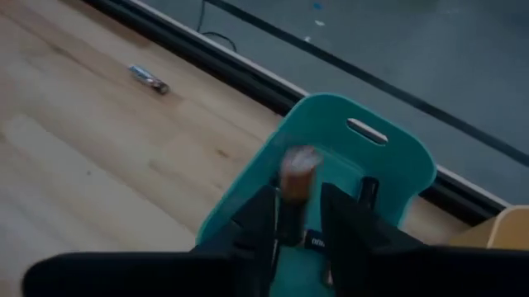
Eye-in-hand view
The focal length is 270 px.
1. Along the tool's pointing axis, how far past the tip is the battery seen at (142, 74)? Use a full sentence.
Moving straight along its axis, the tool tip reaches the level of the battery seen at (142, 74) after 16.8 cm.
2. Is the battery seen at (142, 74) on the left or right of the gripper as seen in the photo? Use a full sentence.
To line up with the battery seen at (142, 74), the gripper must shift left.
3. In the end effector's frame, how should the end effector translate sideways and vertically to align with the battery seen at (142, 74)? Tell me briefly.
Move the gripper 12.9 cm left and 3.3 cm up.
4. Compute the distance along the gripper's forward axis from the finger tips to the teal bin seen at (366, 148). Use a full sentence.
The fingertips would come level with the teal bin seen at (366, 148) after a forward move of 10.5 cm.
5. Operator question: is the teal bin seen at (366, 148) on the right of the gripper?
yes
